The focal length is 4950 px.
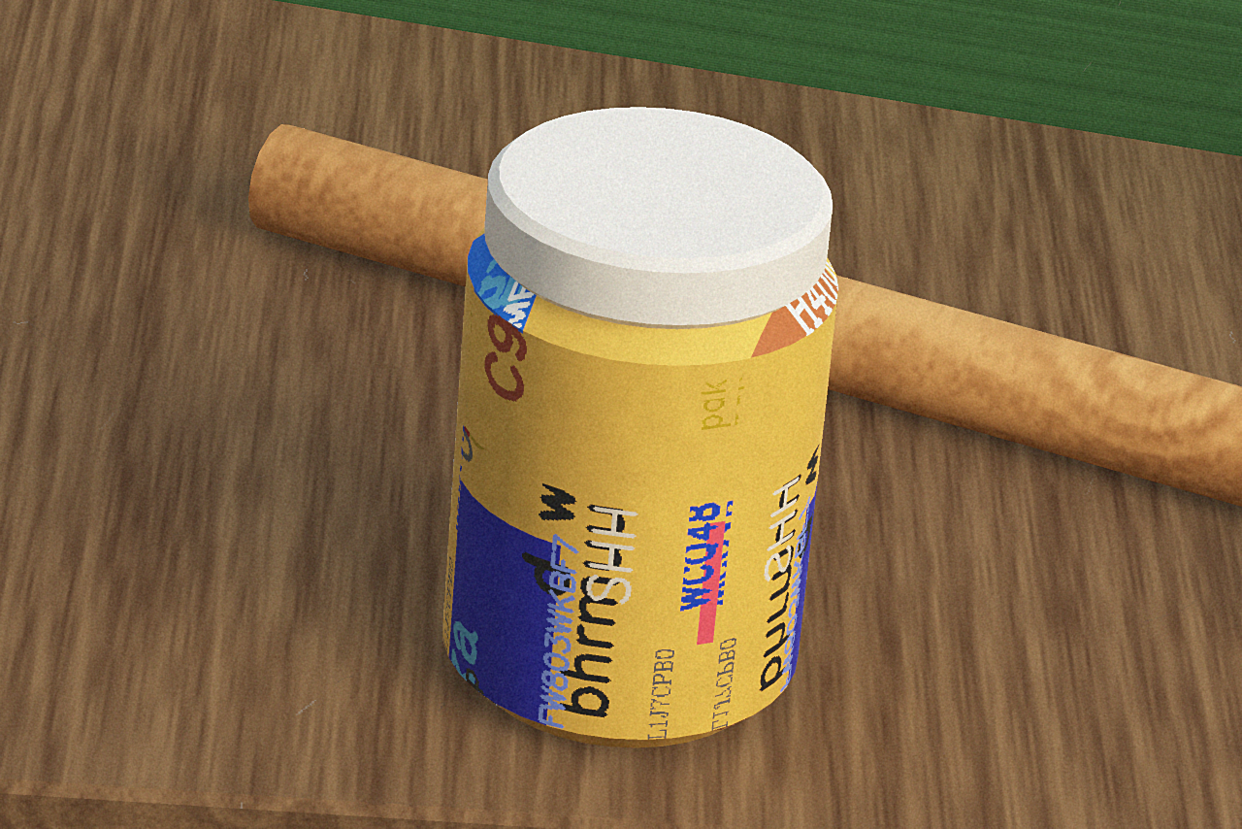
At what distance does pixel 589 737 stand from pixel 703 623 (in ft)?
0.11

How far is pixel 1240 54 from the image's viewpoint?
3.937 feet

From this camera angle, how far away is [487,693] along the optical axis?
96.9 centimetres

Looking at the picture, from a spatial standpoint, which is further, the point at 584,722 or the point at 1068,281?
the point at 1068,281

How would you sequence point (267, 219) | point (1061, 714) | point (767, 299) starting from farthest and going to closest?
point (267, 219)
point (1061, 714)
point (767, 299)

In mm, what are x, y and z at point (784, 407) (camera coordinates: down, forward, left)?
(-1, 936, -31)

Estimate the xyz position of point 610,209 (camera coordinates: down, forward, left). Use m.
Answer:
(-0.038, 0.928, 0.002)

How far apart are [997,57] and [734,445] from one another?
1.003ft

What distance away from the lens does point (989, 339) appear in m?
1.07

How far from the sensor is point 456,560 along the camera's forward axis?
969 mm

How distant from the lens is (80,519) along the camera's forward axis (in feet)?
3.37

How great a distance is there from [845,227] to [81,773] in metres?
0.29

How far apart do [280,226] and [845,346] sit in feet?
0.46

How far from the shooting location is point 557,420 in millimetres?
929

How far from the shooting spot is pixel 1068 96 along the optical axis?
121.5 centimetres

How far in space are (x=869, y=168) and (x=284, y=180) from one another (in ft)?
0.50

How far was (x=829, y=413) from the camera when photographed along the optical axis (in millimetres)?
1088

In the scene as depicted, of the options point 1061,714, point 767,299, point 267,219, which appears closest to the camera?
point 767,299

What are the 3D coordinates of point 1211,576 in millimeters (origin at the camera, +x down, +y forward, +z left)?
(34, 1041, -124)

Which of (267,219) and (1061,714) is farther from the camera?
(267,219)

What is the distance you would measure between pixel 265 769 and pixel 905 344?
0.646 feet

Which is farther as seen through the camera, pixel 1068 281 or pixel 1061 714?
pixel 1068 281

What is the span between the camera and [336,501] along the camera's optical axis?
104.0 centimetres
